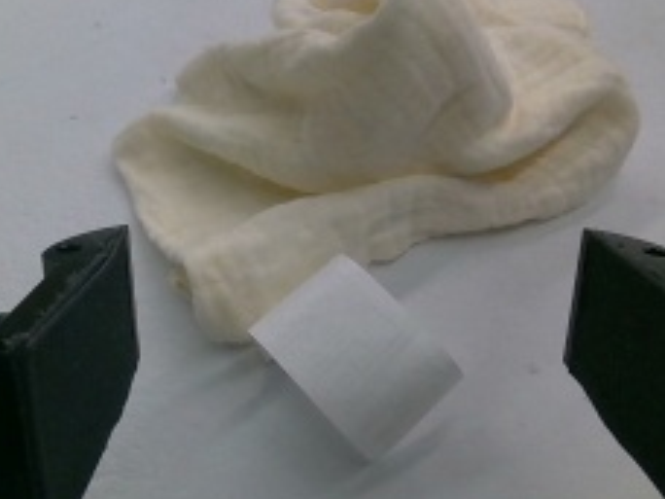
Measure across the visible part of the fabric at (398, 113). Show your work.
Actual size ≈ 15.9 cm
Edges: (141, 218), (587, 37)
Apparent size = sqrt((587 - 141)^2 + (218 - 37)^2) = 481 px
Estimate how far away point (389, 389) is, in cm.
14.8
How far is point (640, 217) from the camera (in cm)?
20.4
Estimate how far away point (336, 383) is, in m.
0.148
